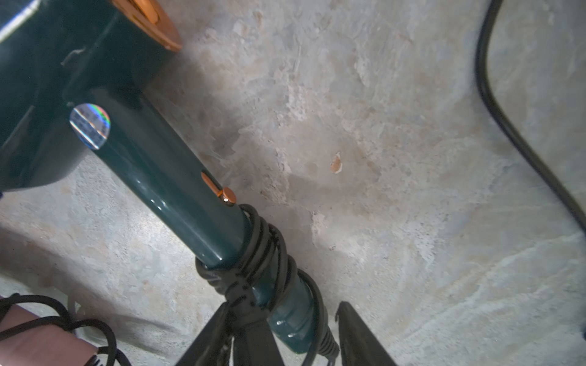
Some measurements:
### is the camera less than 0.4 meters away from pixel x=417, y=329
yes

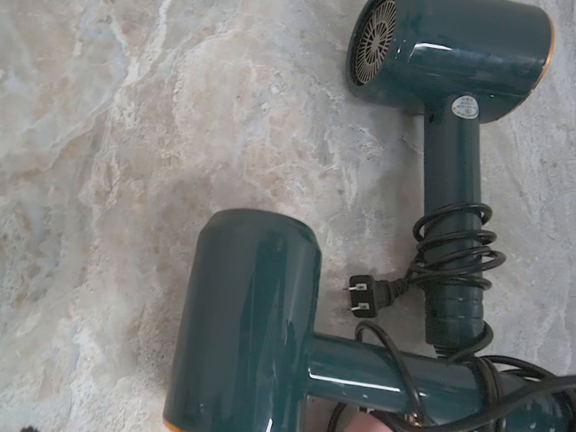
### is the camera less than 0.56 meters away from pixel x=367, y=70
yes

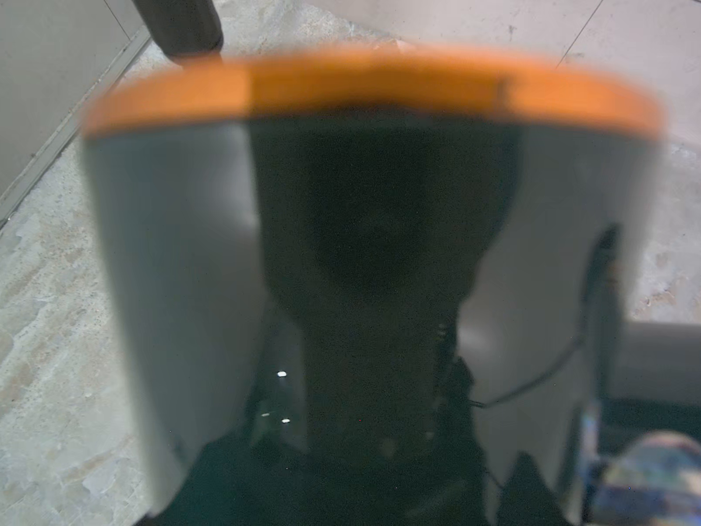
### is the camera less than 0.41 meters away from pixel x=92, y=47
yes

